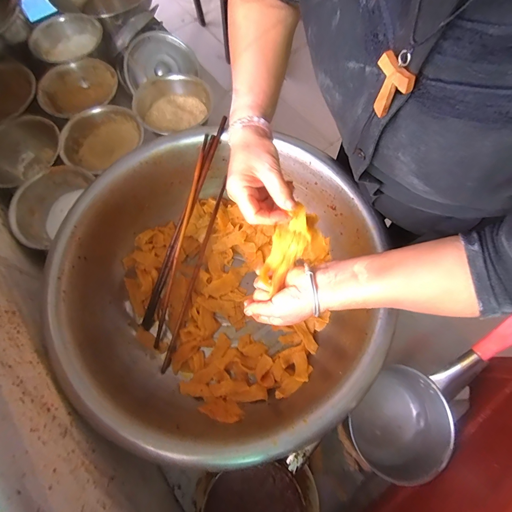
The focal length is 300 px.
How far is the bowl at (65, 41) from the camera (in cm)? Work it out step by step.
Edges: (28, 43), (103, 32)
Real size ≈ 20.4 cm
Size in pixels = √((103 - 28)² + (43 - 32)²) = 76 px
Distance from the camera = focal length · real size / size in pixels = 300 · 20.4 / 76 = 80.5 cm
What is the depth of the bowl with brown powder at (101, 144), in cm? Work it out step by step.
Edges: (63, 162), (132, 112)
Real size ≈ 20.1 cm
Size in pixels = √((132 - 63)² + (162 - 112)²) = 85 px
Distance from the camera = focal length · real size / size in pixels = 300 · 20.1 / 85 = 70.9 cm
